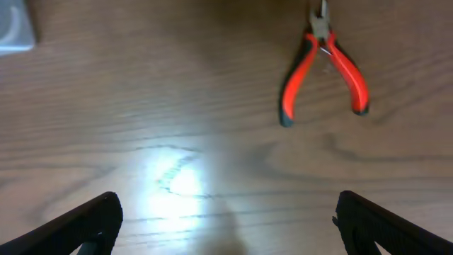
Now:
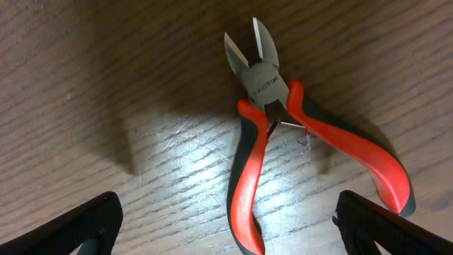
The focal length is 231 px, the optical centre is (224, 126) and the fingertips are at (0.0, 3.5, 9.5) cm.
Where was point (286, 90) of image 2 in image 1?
[328, 33]
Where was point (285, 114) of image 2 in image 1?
[324, 45]
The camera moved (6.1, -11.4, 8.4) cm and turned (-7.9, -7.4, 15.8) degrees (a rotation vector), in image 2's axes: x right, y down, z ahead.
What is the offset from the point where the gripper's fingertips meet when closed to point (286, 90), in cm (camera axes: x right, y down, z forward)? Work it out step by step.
Match in image 1: (328, 33)
Lens distortion: small
Corrected for the turn = (328, 33) rotated by (7.9, 7.4, -15.8) degrees = (337, -48)
Parallax in y = -48 - 90 = -138 px
Pixels from centre = -48 - 126 = -174 px
Depth = (focal length * move down - pixels from centre * move ahead) / parallax = (231 * (-11.4) - (-174) * 8.4) / (-138) = (-2633.4 - (-1461.6)) / (-138) = -1171.8 / (-138) = 8.5 cm
Right of the camera = (x - centre x) * depth / focal length = (286 - 224) * 8.5 / 231 = 2.3 cm
Down from the camera = (y - centre y) * depth / focal length = (90 - 126) * 8.5 / 231 = -1.3 cm
Offset = (right, down, depth) - fingertips = (2.3, -1.3, 8.5) - (0.0, 3.5, 9.5) = (2.3, -4.8, -1.0) cm
Between the fingers? no
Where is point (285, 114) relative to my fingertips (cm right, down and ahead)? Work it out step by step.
Match in image 1: (324, 45)
Lens distortion: small
Corrected for the turn = (324, 45) rotated by (7.9, 7.4, -15.8) degrees = (335, -32)
Parallax in y = -32 - 114 = -146 px
Pixels from centre = -32 - 126 = -158 px
Depth = (focal length * move down - pixels from centre * move ahead) / parallax = (231 * (-11.4) - (-158) * 8.4) / (-146) = (-2633.4 - (-1327.2)) / (-146) = -1306.2 / (-146) = 8.9 cm
Right of the camera = (x - centre x) * depth / focal length = (285 - 224) * 8.9 / 231 = 2.4 cm
Down from the camera = (y - centre y) * depth / focal length = (114 - 126) * 8.9 / 231 = -0.5 cm
Offset = (right, down, depth) - fingertips = (2.4, -0.5, 8.9) - (0.0, 3.5, 9.5) = (2.4, -4.0, -0.6) cm
Between the fingers? no
